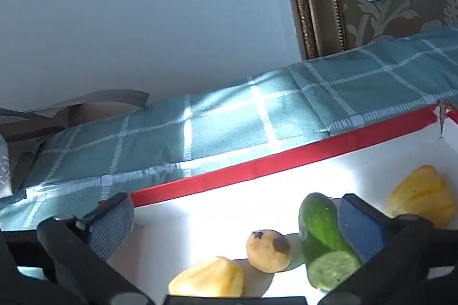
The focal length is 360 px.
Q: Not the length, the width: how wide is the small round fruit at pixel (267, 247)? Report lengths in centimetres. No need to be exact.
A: The small round fruit at pixel (267, 247) is approximately 3 centimetres in width.
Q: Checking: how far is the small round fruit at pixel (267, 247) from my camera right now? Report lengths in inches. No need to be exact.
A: From the viewpoint of this photo, the small round fruit at pixel (267, 247) is 9 inches away.
